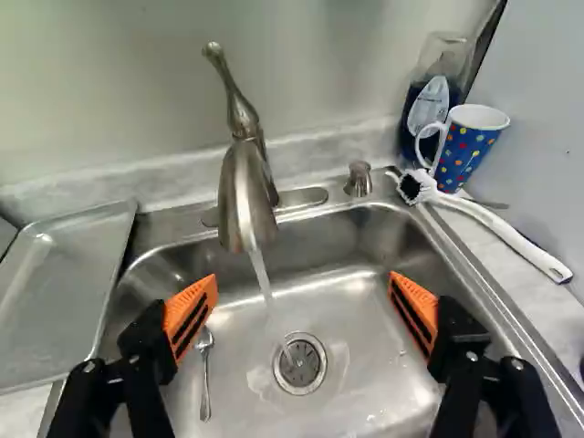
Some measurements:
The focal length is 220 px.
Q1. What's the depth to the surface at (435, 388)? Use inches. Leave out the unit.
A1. 15.5

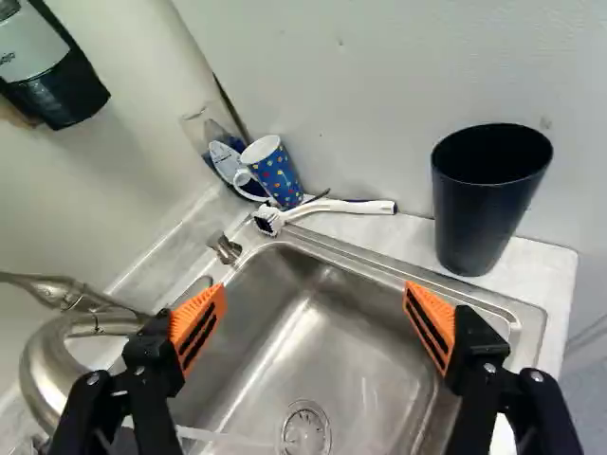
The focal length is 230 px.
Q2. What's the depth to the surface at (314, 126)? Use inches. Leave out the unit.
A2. 14.5

